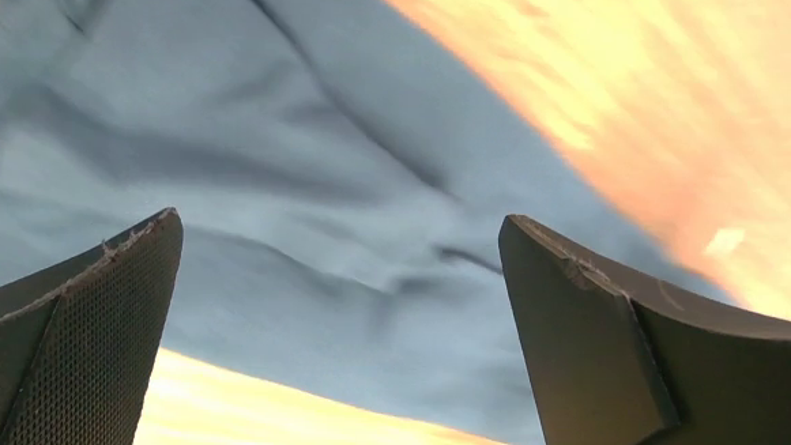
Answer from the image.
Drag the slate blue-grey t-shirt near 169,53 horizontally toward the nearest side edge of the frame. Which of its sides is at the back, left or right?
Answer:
Right
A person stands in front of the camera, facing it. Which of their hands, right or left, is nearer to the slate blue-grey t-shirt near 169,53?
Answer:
Right
